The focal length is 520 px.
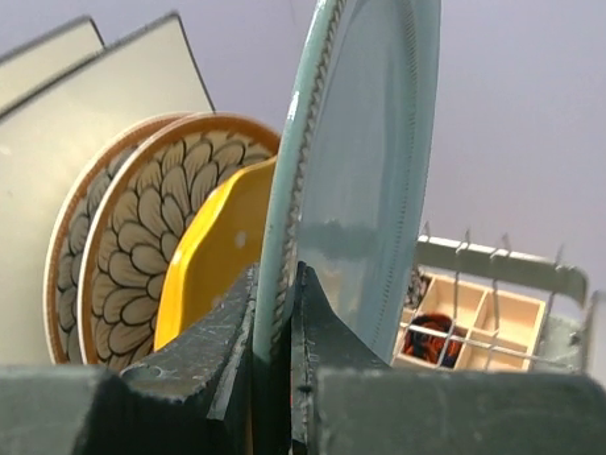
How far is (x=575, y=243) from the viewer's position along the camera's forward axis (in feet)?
2.227

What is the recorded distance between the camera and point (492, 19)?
571mm

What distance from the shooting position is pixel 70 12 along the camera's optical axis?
495 millimetres

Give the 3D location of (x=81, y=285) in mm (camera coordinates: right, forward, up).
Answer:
(-98, 227, -26)

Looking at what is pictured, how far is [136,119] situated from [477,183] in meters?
0.531

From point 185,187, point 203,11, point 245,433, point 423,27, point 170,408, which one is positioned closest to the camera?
point 170,408

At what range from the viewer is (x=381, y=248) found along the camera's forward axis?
0.762 feet

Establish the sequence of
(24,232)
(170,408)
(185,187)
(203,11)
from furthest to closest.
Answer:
(203,11) → (185,187) → (24,232) → (170,408)

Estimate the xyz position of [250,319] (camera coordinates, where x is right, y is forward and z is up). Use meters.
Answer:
(-0.010, 0.101, -0.018)

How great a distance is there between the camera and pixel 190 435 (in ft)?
0.164

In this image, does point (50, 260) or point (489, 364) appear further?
point (489, 364)

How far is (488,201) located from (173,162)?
546mm

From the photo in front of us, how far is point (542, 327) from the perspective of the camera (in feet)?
2.330

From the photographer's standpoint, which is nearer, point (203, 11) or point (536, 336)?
point (203, 11)

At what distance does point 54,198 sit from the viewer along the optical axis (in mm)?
273

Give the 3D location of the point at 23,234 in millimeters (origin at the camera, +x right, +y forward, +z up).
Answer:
(-142, 260, -3)

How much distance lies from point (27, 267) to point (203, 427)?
24.8 cm

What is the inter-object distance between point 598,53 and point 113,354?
537 mm

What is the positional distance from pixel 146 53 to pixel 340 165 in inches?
7.41

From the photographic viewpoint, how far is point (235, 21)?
0.662 m

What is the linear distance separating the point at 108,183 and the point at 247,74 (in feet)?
1.561

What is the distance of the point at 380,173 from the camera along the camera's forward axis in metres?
0.217

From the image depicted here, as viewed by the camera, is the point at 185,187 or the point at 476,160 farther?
the point at 476,160
